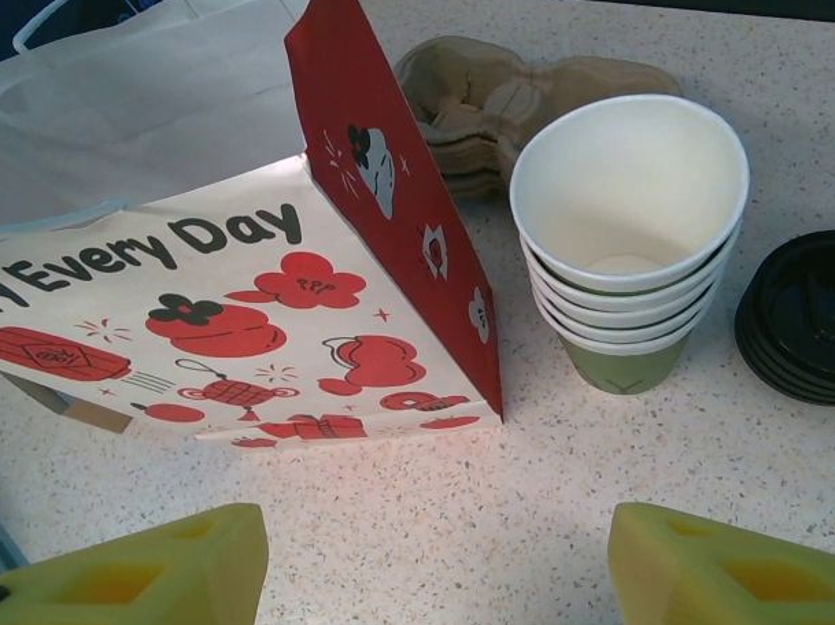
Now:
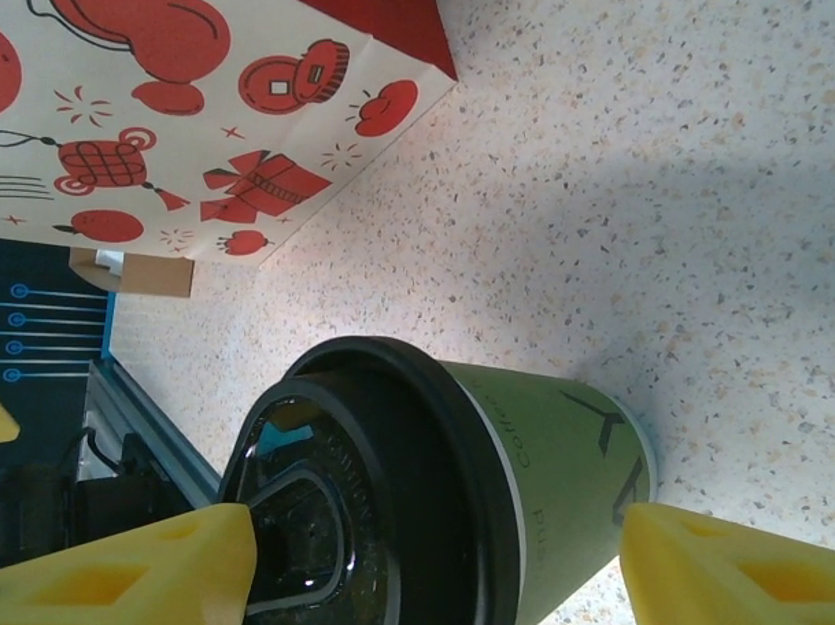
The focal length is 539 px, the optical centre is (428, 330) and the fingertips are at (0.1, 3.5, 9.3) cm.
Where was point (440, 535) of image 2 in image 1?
out of view
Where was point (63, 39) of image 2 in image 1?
[320, 354]
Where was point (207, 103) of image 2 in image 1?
[357, 395]
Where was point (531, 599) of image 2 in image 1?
out of view
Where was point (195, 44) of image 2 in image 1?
[392, 377]
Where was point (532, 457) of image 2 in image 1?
out of view
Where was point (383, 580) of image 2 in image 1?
out of view
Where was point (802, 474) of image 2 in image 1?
out of view
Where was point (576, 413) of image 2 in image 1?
out of view
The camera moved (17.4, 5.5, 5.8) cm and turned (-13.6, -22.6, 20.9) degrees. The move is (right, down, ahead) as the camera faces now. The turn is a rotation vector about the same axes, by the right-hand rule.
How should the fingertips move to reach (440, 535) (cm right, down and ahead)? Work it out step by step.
In image 1: out of view, so can't triangulate
Depth by eye ≈ 9.6 cm
Right of the camera = (x − centre x) × depth / focal length = (440 − 428) × 9.6 / 539 = 0.2 cm
Down from the camera = (y − centre y) × depth / focal length = (535 − 330) × 9.6 / 539 = 3.7 cm
From the fingertips = (right, down, depth) − fingertips = (0.2, 3.7, 9.6) − (0.1, 3.5, 9.3) = (0.1, 0.2, 0.3) cm
Would the fingertips close on that exact spot? yes
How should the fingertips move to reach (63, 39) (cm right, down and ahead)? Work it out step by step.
In image 1: (320, 354)
Lens distortion: small
Without the rotation = (320, 354) rotated by (13.6, 22.6, -20.9) degrees = (524, 224)
Parallax in x = 524 − 63 = 461 px
Pixels from centre = 524 − 428 = 96 px
Depth = (focal length × move right − pixels from centre × move ahead) / parallax = (539 × 17.4 − 96 × 5.8) / 461 = (9378.6 − 556.8) / 461 = 8821.8 / 461 = 19.1 cm
Right of the camera ≈ -13.1 cm
Down from the camera ≈ -10.5 cm
From the fingertips = (right, down, depth) − fingertips = (-13.1, -10.5, 19.1) − (0.1, 3.5, 9.3) = (-13.2, -14.0, 9.8) cm
Would the fingertips close on that exact spot? no
